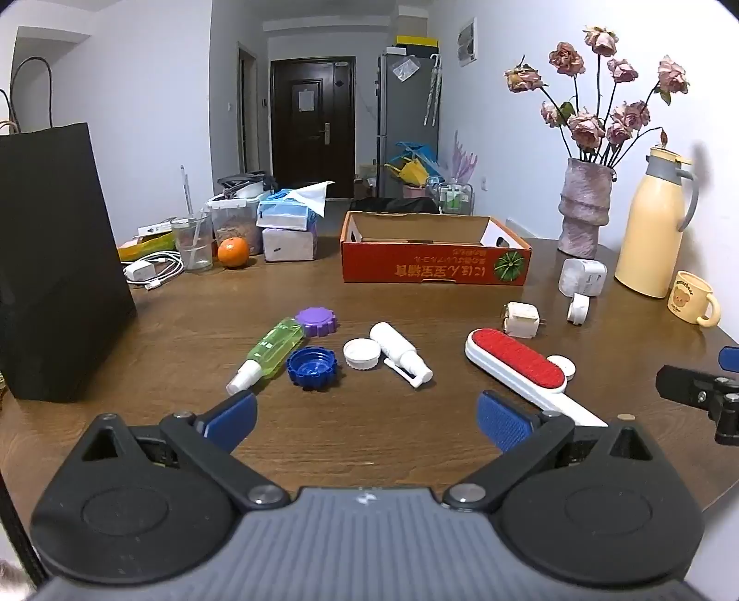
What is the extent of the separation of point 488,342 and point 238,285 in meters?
0.422

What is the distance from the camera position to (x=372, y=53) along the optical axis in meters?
3.850

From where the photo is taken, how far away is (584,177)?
2.137ft

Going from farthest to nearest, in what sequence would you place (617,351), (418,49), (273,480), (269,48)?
(269,48), (418,49), (617,351), (273,480)

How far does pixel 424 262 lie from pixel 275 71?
4.835 meters

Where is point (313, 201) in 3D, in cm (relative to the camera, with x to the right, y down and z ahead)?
(-11.1, -21.8, 67.5)

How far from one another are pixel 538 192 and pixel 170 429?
5.393 ft

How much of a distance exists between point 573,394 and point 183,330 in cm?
51.7

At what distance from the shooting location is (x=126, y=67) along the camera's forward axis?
189.5cm

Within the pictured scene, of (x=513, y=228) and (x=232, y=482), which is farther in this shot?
(x=513, y=228)

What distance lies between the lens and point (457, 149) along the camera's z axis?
247.2 cm

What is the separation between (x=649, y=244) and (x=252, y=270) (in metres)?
0.811

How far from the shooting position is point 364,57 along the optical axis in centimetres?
387.8

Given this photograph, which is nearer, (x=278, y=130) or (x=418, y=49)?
(x=418, y=49)

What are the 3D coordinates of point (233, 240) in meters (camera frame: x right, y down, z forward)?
(-0.264, -0.134, 0.635)

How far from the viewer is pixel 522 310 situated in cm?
43.8

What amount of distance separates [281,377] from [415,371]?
146 mm

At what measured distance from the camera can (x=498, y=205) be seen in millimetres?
1822

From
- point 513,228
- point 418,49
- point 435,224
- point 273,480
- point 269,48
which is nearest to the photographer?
point 273,480

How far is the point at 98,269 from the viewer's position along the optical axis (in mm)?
394

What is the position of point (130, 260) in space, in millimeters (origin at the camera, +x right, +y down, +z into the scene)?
(-561, -114, 669)

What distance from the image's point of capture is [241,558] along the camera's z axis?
40 millimetres

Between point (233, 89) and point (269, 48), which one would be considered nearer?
point (233, 89)
